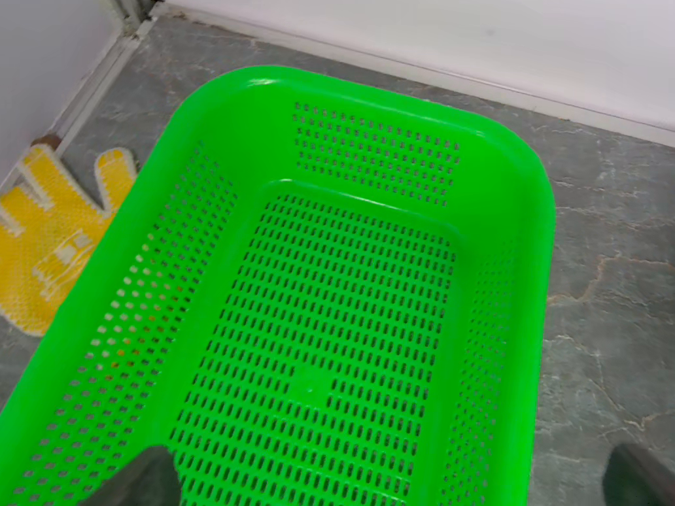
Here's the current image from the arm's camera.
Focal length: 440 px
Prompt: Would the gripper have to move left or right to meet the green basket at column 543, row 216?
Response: right

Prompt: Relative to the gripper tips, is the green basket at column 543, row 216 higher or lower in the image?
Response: higher

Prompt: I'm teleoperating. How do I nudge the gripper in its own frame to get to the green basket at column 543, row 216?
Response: right by 105 mm, then down by 37 mm, then forward by 193 mm

